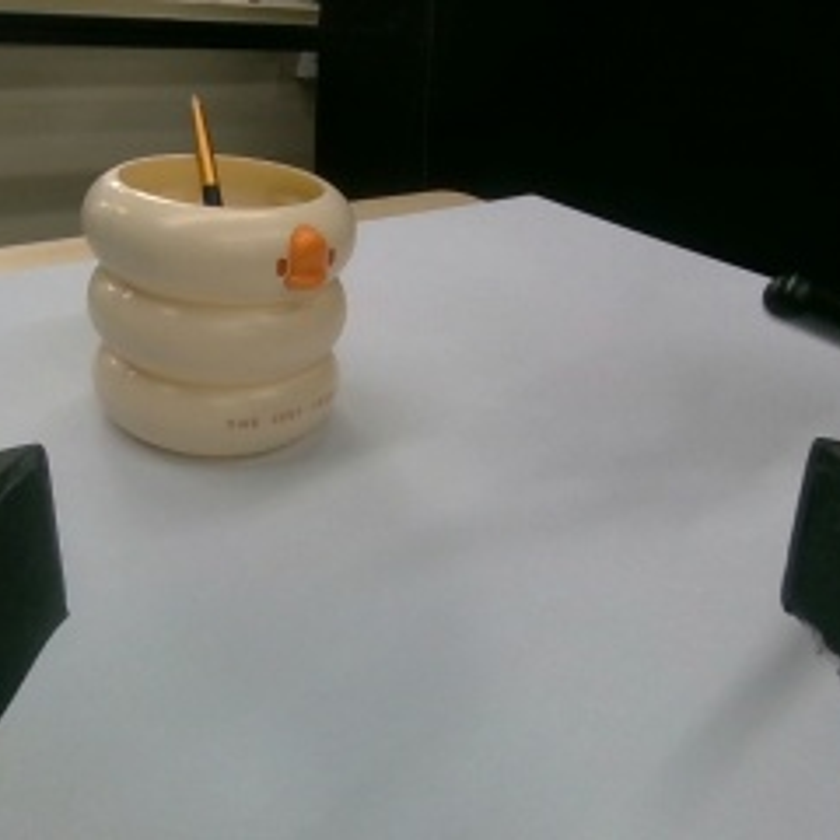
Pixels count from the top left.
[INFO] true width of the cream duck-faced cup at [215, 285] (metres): 0.096
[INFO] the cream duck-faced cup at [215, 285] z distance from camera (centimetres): 25.8
